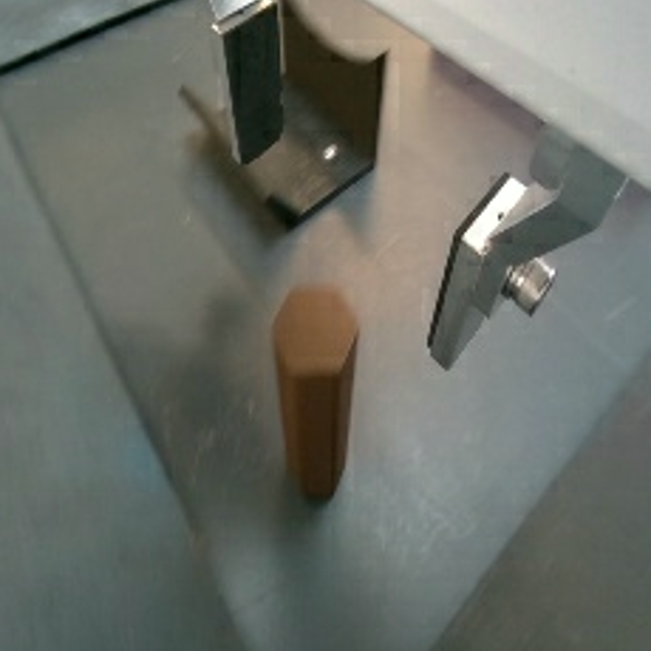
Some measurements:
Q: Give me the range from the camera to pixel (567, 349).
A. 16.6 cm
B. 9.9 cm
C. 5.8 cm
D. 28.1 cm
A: D
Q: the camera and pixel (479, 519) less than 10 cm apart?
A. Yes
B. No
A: B
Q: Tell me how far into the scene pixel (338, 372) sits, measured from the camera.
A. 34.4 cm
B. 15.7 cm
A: B
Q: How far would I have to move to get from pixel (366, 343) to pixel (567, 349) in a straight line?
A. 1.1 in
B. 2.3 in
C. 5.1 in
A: C
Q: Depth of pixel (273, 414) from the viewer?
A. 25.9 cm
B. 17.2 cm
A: A
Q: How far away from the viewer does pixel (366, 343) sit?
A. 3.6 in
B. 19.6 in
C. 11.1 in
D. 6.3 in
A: C
